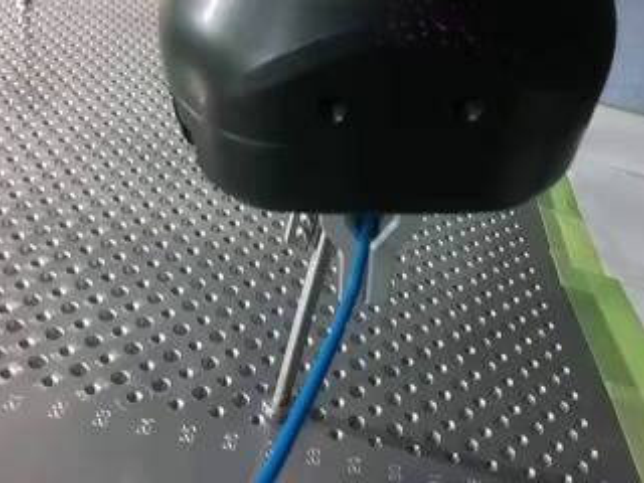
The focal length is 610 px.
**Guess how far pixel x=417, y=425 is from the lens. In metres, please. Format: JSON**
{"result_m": 0.315}

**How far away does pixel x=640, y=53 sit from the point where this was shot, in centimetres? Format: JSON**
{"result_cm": 97.0}

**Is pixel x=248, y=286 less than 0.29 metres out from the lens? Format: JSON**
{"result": false}

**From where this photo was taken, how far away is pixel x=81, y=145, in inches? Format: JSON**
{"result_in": 18.3}

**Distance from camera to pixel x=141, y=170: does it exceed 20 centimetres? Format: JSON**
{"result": true}

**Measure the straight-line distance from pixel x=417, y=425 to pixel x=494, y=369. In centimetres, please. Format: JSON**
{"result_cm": 7.5}

